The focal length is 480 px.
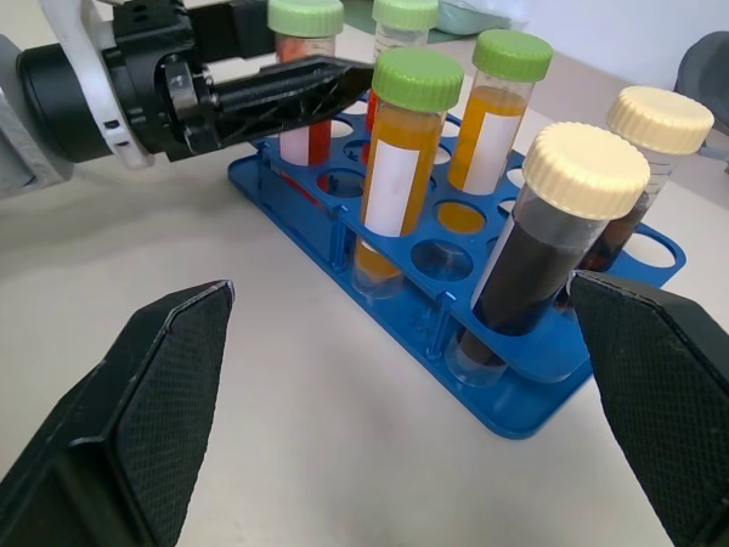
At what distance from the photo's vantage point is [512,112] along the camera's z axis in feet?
0.75

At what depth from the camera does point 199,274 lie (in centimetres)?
24.5

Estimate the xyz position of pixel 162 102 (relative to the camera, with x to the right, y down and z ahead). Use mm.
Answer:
(-78, -66, 182)

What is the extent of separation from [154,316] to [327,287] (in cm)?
18.0

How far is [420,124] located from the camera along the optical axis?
0.606 ft

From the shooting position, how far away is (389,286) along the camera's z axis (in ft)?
0.79

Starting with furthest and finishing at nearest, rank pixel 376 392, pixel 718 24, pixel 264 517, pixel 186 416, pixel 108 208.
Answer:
pixel 718 24
pixel 108 208
pixel 376 392
pixel 264 517
pixel 186 416

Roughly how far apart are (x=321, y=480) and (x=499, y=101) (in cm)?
18.2

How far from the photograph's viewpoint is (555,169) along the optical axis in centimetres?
14.0

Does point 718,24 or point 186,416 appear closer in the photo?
point 186,416

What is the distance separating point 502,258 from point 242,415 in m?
0.12

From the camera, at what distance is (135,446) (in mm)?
60

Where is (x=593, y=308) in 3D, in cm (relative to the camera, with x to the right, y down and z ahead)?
(4.4, 0.7, 9.4)

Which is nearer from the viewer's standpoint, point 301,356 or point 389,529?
point 389,529

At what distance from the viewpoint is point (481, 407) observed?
0.674 feet

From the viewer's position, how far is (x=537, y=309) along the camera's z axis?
17.6cm

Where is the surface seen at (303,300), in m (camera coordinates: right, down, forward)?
(-0.031, 0.014, 0.243)

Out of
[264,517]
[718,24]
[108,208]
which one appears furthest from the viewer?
[718,24]

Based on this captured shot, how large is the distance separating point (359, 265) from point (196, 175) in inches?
5.47

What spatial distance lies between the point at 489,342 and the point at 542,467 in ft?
0.18

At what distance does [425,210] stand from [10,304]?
198 millimetres

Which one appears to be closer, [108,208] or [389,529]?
[389,529]

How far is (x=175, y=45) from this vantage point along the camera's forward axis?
0.18 m
